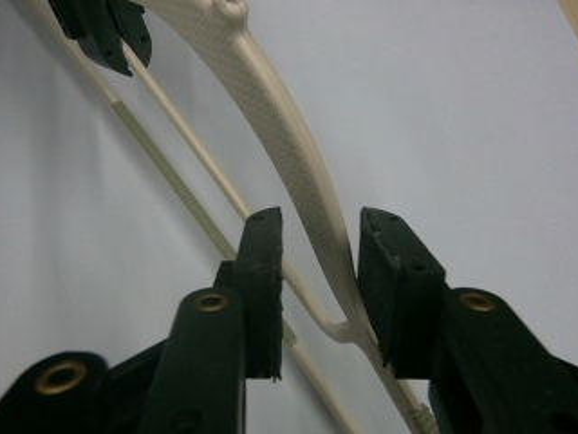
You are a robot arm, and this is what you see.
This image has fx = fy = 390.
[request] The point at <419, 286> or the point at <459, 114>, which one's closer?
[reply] the point at <419, 286>
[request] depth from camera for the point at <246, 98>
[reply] 86 mm
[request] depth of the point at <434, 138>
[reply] 260 mm
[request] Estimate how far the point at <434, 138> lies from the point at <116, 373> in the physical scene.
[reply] 244 mm
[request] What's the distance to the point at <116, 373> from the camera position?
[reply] 64 mm
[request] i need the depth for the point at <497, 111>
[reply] 285 mm
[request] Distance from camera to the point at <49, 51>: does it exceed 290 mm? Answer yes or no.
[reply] no
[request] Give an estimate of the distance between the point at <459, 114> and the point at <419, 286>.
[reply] 236 mm
